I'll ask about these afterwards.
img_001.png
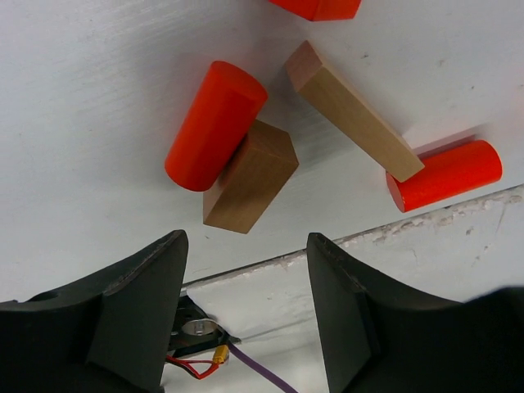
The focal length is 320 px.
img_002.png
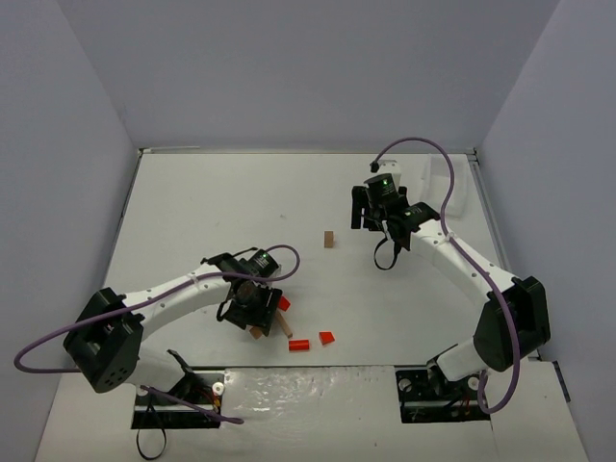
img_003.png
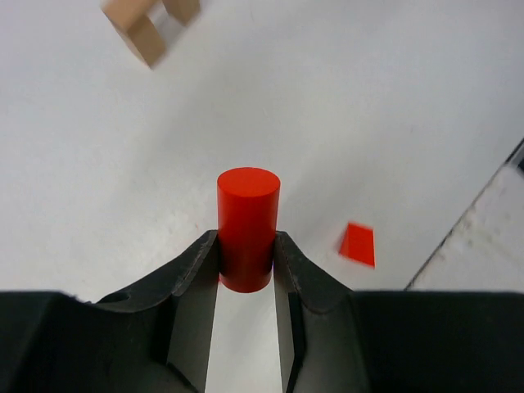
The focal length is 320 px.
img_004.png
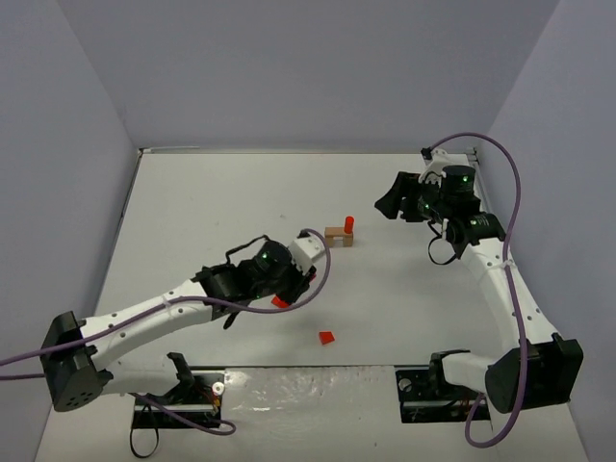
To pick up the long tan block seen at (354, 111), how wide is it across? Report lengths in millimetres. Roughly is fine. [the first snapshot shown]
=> Around 14 mm, I'd say.
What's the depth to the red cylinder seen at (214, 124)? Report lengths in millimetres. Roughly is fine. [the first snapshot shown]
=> Estimated at 119 mm.
